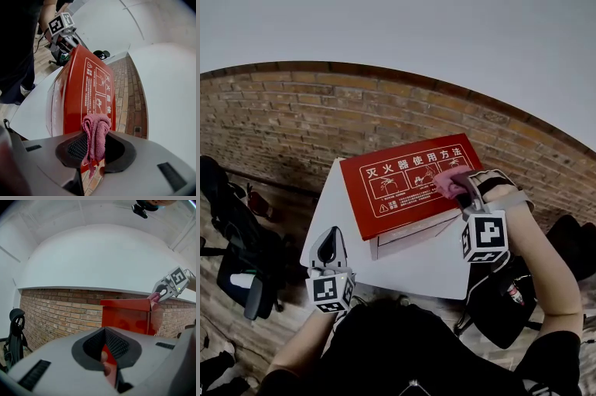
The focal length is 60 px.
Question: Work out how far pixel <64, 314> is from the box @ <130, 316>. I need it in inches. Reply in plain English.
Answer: About 27.8 inches apart.

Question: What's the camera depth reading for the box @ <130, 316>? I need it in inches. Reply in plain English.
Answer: That's 5.2 inches.

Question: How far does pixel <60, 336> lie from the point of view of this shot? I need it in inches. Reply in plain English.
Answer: I'd say 23.1 inches.

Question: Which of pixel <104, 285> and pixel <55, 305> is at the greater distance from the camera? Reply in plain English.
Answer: Looks like pixel <55, 305>.

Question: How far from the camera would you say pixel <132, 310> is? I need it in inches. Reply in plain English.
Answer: Estimated at 5.0 inches.

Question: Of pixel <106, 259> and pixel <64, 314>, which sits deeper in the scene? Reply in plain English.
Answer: Probably pixel <64, 314>.

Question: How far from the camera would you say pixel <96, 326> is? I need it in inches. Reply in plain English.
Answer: Somewhere near 22.3 inches.

